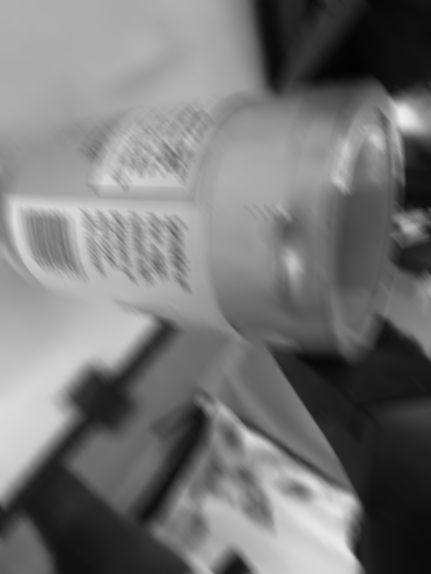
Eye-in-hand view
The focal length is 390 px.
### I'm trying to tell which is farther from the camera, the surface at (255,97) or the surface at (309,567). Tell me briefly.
It's the surface at (309,567).

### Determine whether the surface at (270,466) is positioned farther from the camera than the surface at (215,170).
yes

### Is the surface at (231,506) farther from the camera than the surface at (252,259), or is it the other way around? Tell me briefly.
It's the surface at (231,506).

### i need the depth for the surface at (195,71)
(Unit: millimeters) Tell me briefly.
Maybe 190 mm.

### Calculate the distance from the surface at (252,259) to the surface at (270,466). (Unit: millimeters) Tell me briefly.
~1636 mm

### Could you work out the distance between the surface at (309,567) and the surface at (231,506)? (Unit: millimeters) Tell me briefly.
About 326 mm apart.

